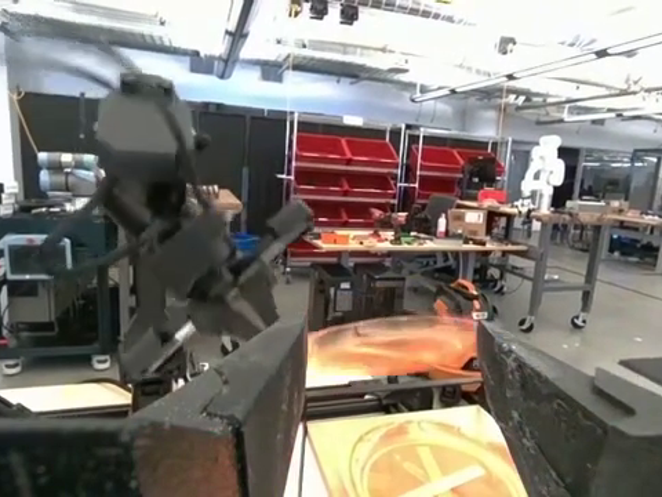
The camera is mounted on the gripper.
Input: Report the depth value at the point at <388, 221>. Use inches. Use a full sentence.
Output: The point at <388, 221> appears at a camera distance of 135.7 in.
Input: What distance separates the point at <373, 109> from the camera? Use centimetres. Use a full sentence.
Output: The range from the camera to the point at <373, 109> is 528.0 cm.
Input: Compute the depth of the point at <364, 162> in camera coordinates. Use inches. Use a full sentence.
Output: The z-distance from the camera to the point at <364, 162> is 173.1 in.
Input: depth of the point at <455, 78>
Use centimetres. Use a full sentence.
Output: Looking through the camera, the point at <455, 78> is about 514.9 cm away.
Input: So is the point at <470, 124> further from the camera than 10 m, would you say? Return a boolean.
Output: false
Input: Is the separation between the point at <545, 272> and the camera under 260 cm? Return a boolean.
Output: false
